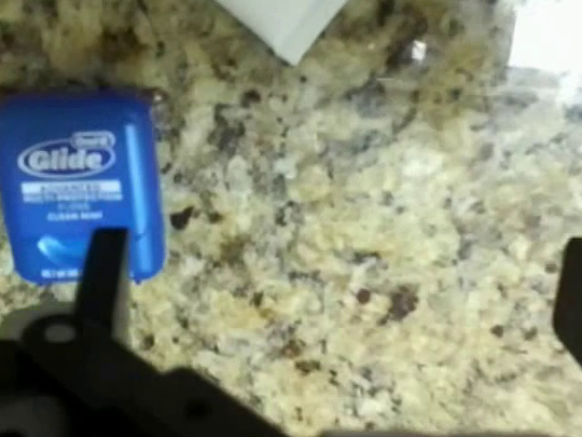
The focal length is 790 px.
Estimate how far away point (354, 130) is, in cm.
20.5
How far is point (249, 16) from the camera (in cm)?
18.7
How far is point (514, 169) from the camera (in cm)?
20.7
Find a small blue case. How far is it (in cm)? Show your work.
Position in the image: (71, 138)
Edge pixels: (0, 196), (159, 181)
Size in the image = √((159 - 0)² + (196 - 181)²) = 160 px
Real size ≈ 4.1 cm
Depth = focal length · real size / size in the image = 790 · 4.1 / 160 = 20.2 cm
